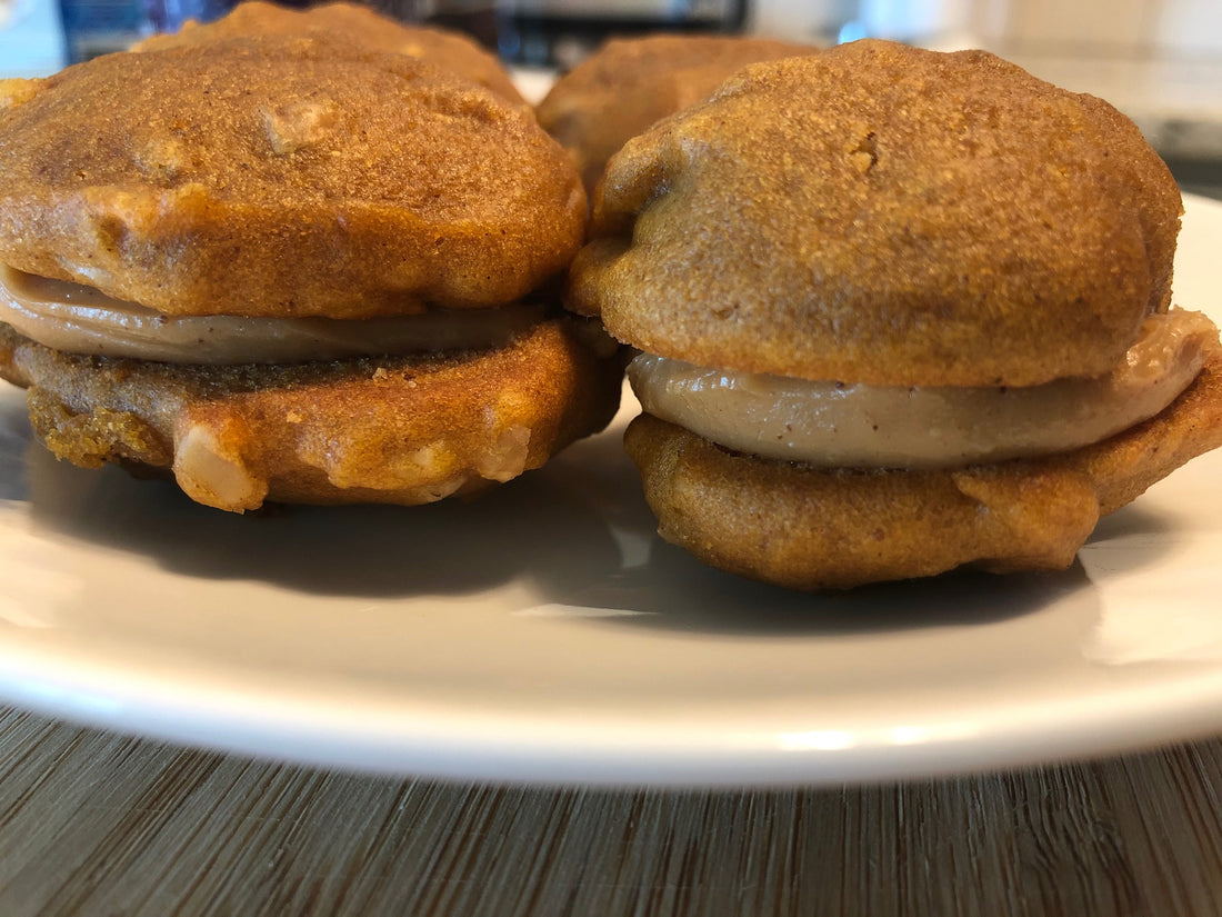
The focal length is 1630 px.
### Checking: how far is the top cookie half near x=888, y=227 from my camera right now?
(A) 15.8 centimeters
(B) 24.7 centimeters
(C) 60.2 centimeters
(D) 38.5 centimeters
(A) 15.8 centimeters

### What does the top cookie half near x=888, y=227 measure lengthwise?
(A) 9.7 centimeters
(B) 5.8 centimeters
(B) 5.8 centimeters

